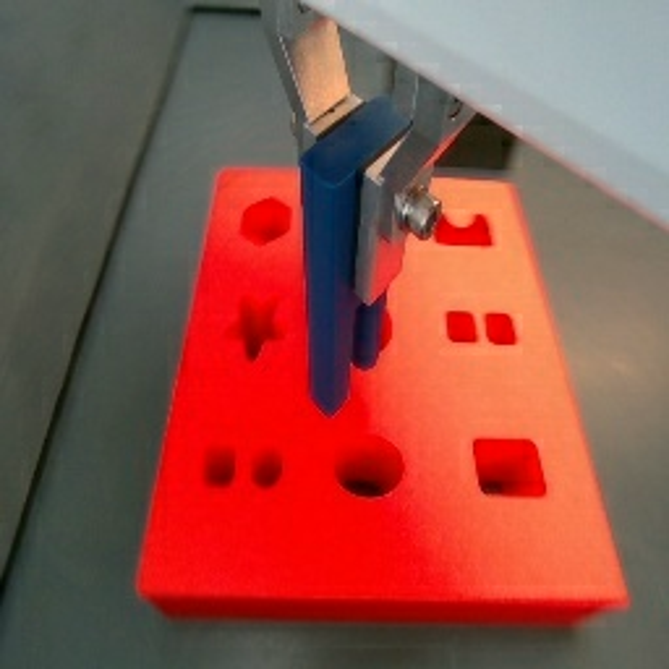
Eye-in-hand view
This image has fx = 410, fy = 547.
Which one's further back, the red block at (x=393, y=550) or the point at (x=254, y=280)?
the point at (x=254, y=280)

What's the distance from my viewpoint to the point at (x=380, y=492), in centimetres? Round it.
roughly 25 cm

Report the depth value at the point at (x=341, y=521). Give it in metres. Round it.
roughly 0.20 m

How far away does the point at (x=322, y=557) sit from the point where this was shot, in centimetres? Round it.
roughly 19 cm

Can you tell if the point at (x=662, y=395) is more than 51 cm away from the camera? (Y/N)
N

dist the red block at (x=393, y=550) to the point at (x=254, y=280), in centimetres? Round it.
roughly 15 cm

